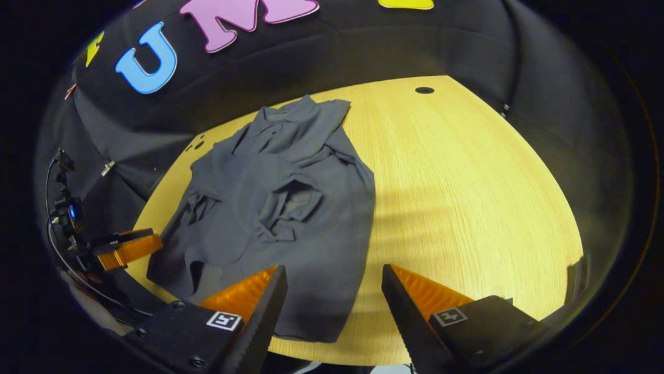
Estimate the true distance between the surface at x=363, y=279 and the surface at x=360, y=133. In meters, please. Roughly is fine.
Somewhere around 0.32 m.
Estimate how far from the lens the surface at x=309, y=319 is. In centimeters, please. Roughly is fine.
It's about 17 cm away.
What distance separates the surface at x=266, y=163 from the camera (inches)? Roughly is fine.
Its depth is about 14 in.
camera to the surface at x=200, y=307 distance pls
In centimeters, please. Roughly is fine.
It's about 6 cm away.
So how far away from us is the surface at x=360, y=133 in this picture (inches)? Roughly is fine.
That's 16 in.
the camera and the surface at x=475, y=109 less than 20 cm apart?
Nope.
